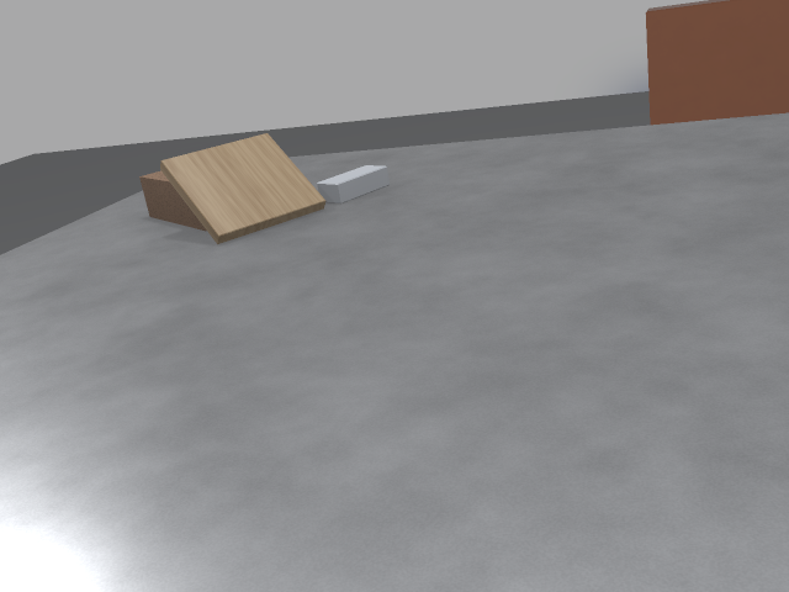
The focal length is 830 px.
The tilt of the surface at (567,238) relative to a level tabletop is 0 degrees.
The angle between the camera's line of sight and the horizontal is 20 degrees.
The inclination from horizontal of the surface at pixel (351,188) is 90 degrees.
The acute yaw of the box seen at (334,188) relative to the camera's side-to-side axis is 47 degrees.
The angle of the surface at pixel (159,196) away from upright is 0 degrees.
